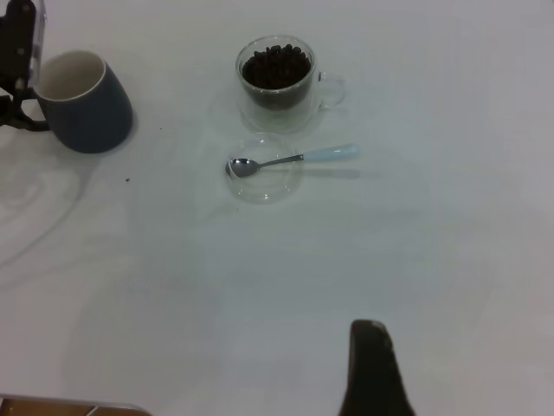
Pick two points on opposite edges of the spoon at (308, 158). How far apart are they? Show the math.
Real size ≈ 14.8 cm
Opposite edges: (225, 169), (358, 153)
Apparent size = √((358 - 225)² + (169 - 153)²) = 134 px
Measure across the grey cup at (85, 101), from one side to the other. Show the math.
Real size ≈ 8.8 cm
Opposite edges: (47, 121), (120, 84)
Apparent size = √((120 - 47)² + (121 - 84)²) = 82 px
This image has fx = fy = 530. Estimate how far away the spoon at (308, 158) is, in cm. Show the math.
Distance from the camera = focal length × real size / apparent size = 530 × 14.8 / 134 = 58.5 cm
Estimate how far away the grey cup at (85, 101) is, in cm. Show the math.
Distance from the camera = focal length × real size / apparent size = 530 × 8.8 / 82 = 56.9 cm
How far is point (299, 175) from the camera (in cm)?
57.4
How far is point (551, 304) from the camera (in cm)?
47.8
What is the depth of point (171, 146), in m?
0.610
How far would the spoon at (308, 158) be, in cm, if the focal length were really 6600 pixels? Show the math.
Distance from the camera = focal length × real size / apparent size = 6600 × 14.8 / 134 = 729.0 cm
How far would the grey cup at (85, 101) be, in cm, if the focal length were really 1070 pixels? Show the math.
Distance from the camera = focal length × real size / apparent size = 1070 × 8.8 / 82 = 114.8 cm
